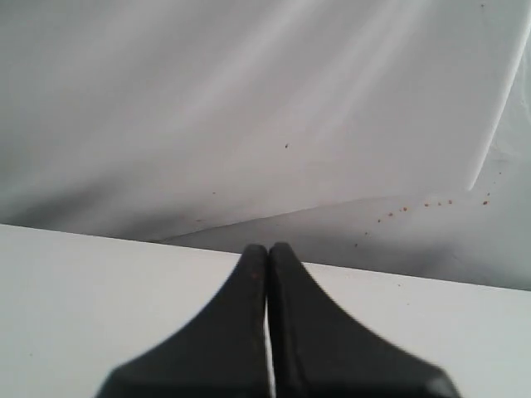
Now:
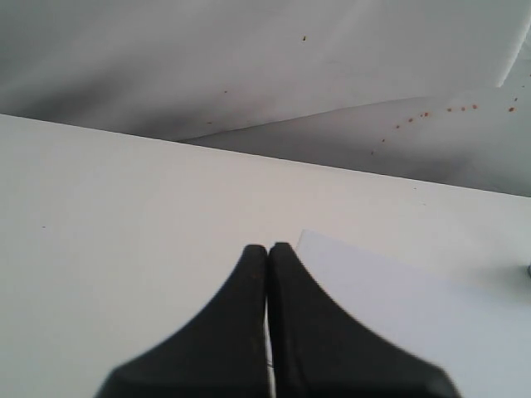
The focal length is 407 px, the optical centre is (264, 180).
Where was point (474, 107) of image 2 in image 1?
[450, 202]
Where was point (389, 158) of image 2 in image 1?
[374, 249]
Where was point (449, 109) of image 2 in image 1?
[426, 205]
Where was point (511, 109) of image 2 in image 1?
[485, 203]
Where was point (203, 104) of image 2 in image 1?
[193, 204]
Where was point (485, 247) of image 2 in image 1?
[468, 353]
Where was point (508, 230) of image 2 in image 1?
[489, 331]
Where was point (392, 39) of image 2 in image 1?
[367, 146]
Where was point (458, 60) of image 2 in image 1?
[429, 163]
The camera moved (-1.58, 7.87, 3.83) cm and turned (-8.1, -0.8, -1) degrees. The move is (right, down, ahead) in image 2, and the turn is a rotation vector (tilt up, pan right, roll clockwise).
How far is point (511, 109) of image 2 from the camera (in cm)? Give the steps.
In image 1: (485, 203)
Lens distortion: small
Without the rotation = (485, 203) rotated by (8.1, 0.8, 1) degrees = (493, 149)
Parallax in y = 149 - 109 = 40 px
Pixels from centre = 149 - 180 = -31 px
Depth = (focal length · move down - pixels from centre · move ahead) / parallax = (407 · 7.87 - (-31) · 3.83) / 40 = (3203.09 - (-118.73)) / 40 = 3321.82 / 40 = 83.0 cm
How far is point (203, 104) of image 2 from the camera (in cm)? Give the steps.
In image 1: (193, 204)
Lens distortion: small
Without the rotation = (193, 204) rotated by (8.1, 0.8, 1) degrees = (199, 145)
Parallax in y = 145 - 104 = 41 px
Pixels from centre = 145 - 180 = -35 px
Depth = (focal length · move down - pixels from centre · move ahead) / parallax = (407 · 7.87 - (-35) · 3.83) / 41 = (3203.09 - (-134.05)) / 41 = 3337.14 / 41 = 81.4 cm
